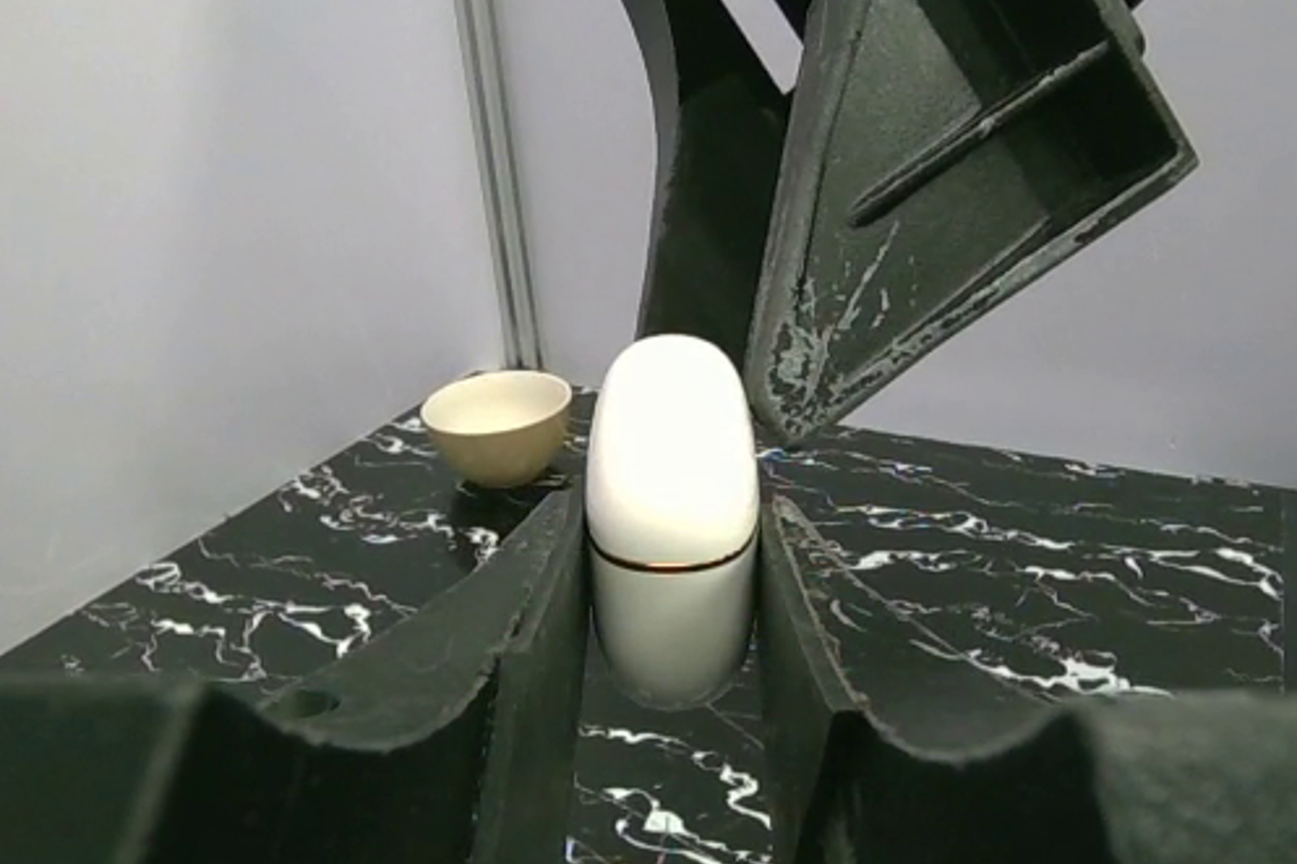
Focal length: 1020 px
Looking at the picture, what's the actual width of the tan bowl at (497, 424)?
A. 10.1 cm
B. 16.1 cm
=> A. 10.1 cm
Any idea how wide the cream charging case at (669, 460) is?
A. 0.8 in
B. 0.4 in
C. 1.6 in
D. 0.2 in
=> A. 0.8 in
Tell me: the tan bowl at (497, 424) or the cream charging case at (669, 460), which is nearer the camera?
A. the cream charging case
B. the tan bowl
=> A. the cream charging case
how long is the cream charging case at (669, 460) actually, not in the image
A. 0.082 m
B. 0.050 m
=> B. 0.050 m
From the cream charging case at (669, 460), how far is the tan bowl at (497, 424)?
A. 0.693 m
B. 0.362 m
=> A. 0.693 m
